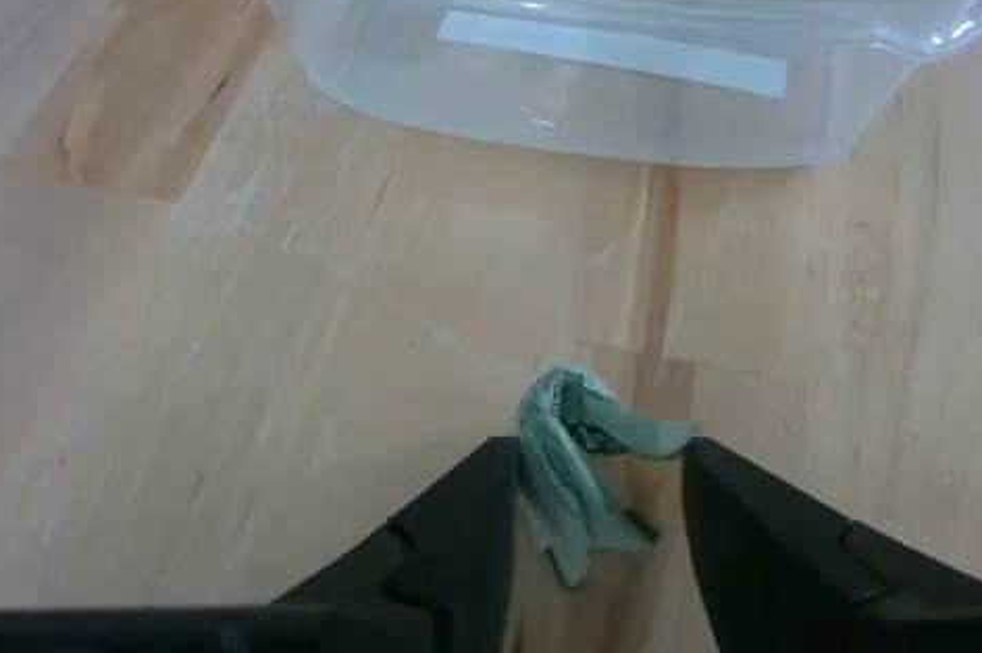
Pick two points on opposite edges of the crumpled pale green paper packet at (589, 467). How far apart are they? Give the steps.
Real size ≈ 2.9 cm
Edge pixels: (555, 566), (614, 395)
Size in pixels = √((614 - 555)² + (566 - 395)²) = 181 px
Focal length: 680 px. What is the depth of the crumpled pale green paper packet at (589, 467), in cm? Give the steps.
Depth = focal length × real size / size in pixels = 680 × 2.9 / 181 = 10.9 cm
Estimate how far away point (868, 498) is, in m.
0.116
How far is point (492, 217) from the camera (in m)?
0.140
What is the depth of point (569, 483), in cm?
10.5
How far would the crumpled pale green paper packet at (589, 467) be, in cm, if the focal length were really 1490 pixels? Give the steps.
Depth = focal length × real size / size in pixels = 1490 × 2.9 / 181 = 23.9 cm
